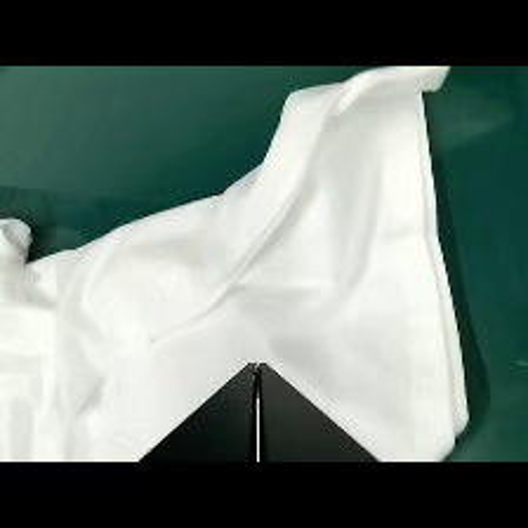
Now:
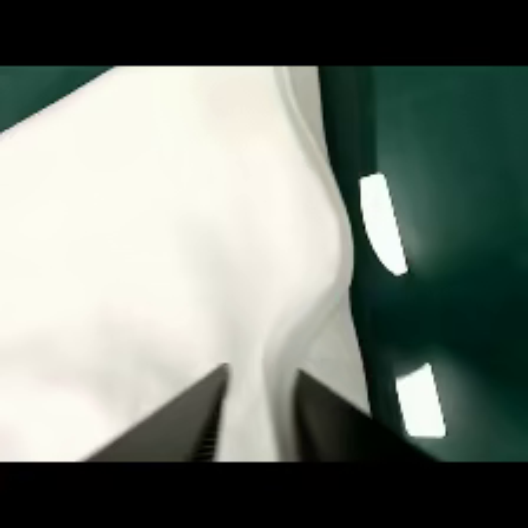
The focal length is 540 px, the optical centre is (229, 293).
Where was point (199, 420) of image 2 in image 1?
on the gripper
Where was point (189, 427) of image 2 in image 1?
on the gripper
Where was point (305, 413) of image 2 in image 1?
on the gripper
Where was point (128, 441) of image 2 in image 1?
on the gripper
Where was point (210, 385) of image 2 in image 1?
on the gripper
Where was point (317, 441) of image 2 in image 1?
on the gripper
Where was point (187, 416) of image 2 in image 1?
on the gripper
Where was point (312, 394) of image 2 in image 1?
on the gripper
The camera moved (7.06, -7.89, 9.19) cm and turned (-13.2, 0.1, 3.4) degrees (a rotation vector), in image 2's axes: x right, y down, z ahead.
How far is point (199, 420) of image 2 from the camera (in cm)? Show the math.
Same point in image 1: it moves with the camera, so can't triangulate
Depth by eye ≈ 12.4 cm
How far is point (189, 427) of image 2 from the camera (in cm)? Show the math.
Same point in image 1: it moves with the camera, so can't triangulate
Depth by eye ≈ 11.9 cm
